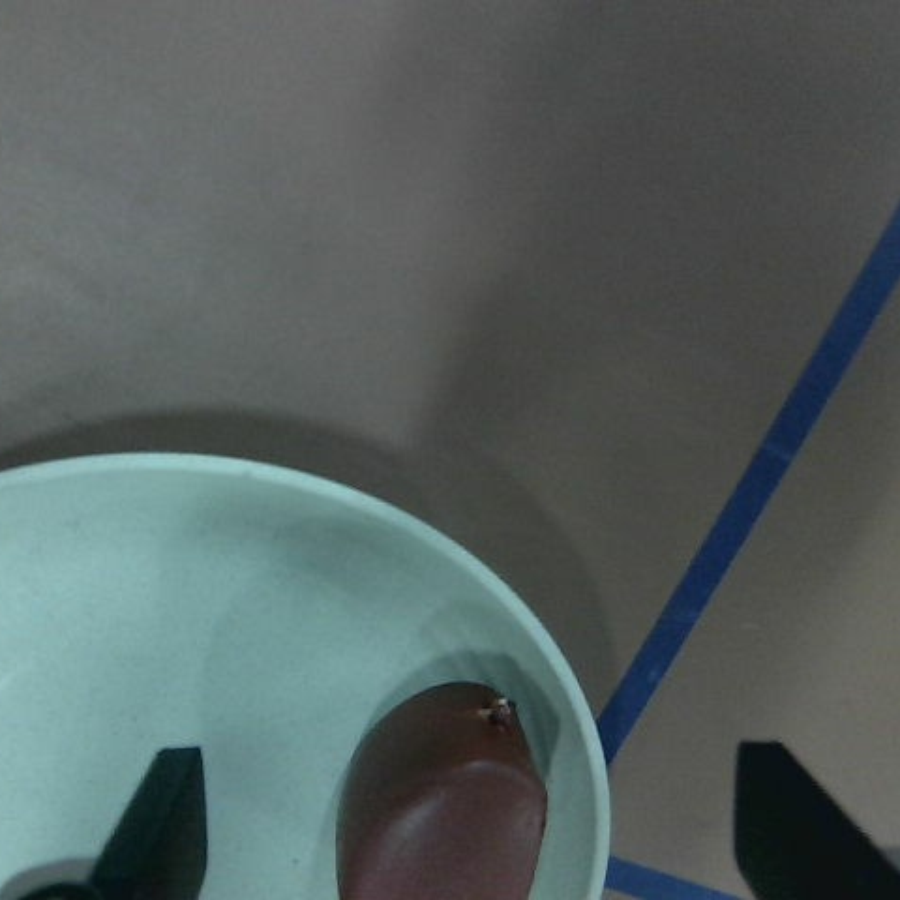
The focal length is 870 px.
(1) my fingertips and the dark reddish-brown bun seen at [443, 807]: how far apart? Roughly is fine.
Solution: 2 cm
